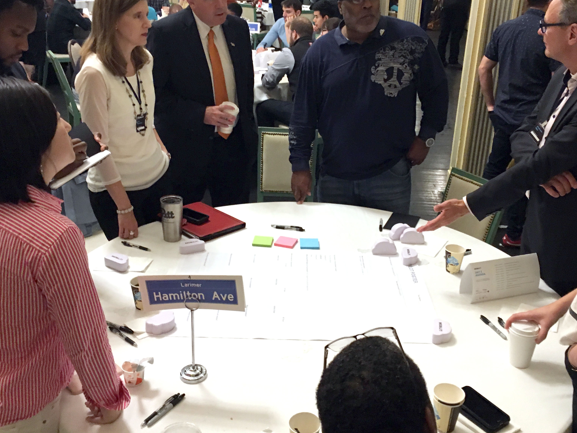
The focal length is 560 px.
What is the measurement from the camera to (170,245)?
6.89ft

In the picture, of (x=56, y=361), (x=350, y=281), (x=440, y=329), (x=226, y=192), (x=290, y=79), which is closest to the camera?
(x=56, y=361)

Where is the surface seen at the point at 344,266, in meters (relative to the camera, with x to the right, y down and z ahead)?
(0.20, 0.18, 1.97)

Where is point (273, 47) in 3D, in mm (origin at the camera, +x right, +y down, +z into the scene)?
(-166, -1842, 6034)

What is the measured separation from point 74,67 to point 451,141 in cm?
388

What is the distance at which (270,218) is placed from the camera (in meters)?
2.34

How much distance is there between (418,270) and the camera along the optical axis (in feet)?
6.41

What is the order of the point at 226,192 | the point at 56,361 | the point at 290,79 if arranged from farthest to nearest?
the point at 290,79, the point at 226,192, the point at 56,361

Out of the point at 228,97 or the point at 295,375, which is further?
the point at 228,97

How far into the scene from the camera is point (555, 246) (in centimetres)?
183

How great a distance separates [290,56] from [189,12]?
1887 millimetres

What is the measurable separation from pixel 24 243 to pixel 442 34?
9.40 metres

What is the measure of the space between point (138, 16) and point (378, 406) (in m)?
1.83

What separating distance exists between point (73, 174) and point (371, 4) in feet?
4.87

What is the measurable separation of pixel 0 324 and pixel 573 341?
1.29m

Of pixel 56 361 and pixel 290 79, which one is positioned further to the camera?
pixel 290 79

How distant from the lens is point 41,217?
3.80ft

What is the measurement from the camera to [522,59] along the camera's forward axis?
3.29m

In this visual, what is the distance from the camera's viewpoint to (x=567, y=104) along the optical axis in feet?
5.91

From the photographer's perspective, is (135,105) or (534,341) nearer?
(534,341)

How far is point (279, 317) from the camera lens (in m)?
1.67

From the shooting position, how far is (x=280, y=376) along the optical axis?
1.43 m

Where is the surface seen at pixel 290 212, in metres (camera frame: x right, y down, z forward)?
(0.01, -0.02, 2.41)
